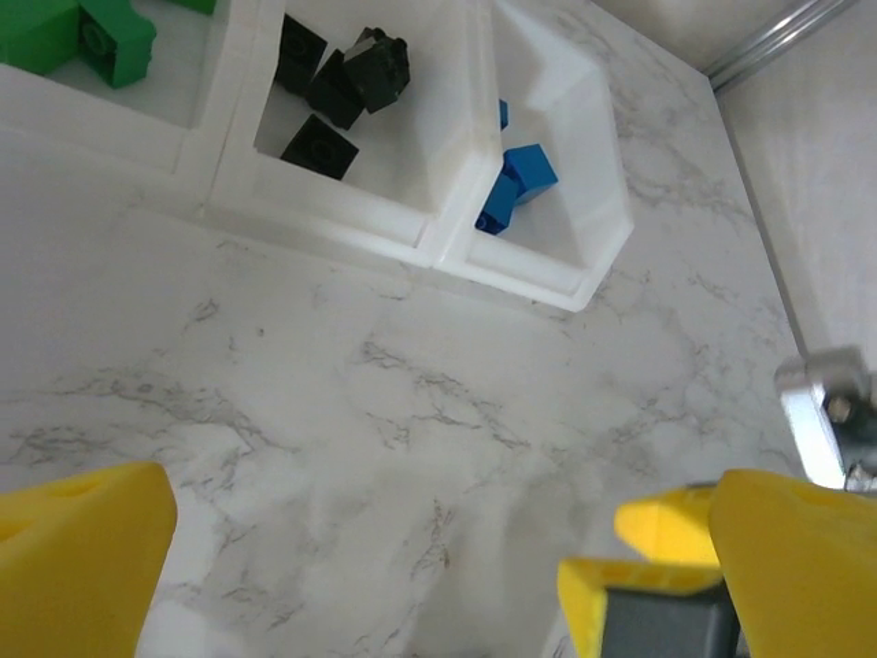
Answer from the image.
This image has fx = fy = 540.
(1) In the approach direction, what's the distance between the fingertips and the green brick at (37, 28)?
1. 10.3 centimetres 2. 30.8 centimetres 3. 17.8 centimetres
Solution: 3
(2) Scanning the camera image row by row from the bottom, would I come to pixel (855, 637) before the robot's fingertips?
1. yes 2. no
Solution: 1
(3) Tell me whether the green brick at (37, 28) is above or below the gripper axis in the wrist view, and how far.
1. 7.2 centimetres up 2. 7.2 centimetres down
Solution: 1
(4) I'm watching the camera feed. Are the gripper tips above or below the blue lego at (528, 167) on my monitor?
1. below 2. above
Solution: 1
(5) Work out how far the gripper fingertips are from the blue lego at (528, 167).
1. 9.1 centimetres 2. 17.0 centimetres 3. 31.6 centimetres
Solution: 3
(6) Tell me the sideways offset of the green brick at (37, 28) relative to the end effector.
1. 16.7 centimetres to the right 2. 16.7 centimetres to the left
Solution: 2
